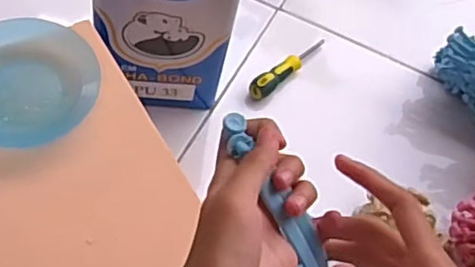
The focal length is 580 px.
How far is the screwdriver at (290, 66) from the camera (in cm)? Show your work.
Edges: (250, 100), (322, 38)
Actual span parallel to the image plane ≈ 13.8 cm
Apparent span = sqrt((322 - 250)^2 + (100 - 38)^2) = 95 px
Depth = focal length * actual span / apparent span = 580 * 13.8 / 95 = 84.3 cm
